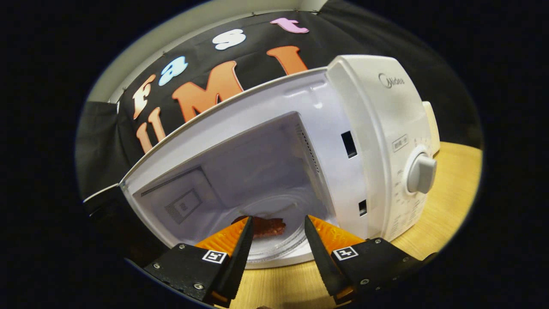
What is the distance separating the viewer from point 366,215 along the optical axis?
11.5 cm

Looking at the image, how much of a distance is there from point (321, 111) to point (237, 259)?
134 millimetres

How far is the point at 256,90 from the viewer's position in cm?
8.6

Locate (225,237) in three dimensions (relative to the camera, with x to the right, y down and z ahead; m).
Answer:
(-0.042, 0.077, 0.094)

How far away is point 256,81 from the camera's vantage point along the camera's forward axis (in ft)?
1.51

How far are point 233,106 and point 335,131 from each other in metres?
0.08

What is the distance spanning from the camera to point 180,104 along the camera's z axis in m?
0.47

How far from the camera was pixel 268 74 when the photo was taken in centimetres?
45.5

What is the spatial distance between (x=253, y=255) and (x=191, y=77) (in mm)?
765

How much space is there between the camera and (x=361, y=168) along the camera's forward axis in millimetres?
103

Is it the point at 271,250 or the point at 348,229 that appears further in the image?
the point at 271,250

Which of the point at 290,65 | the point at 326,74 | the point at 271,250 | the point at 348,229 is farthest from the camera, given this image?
the point at 290,65

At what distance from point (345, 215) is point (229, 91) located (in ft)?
1.87

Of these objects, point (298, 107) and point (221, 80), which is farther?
point (221, 80)

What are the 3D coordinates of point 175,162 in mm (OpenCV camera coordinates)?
(-89, 4, 99)

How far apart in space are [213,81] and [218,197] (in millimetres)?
525

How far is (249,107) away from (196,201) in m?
0.31

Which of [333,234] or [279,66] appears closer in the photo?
[333,234]

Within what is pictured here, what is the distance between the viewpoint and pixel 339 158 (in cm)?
10.2

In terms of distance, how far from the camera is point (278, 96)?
87 mm

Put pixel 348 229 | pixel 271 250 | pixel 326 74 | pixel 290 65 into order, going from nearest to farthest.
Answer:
pixel 326 74 < pixel 348 229 < pixel 271 250 < pixel 290 65

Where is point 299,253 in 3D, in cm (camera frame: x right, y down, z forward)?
(3.0, 13.4, 12.9)

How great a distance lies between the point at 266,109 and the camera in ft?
0.29
